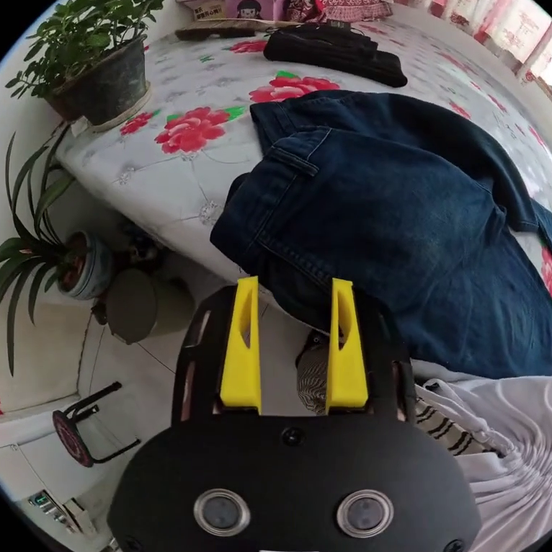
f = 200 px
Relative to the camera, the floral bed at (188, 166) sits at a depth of 0.276m.
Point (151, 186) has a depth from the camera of 0.275m.
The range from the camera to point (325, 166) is 0.196m.
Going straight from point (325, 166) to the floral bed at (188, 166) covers 0.213m.
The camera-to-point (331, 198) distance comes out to 0.194m.
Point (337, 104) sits 0.272m from the camera.
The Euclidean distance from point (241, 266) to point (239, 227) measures 0.045m.
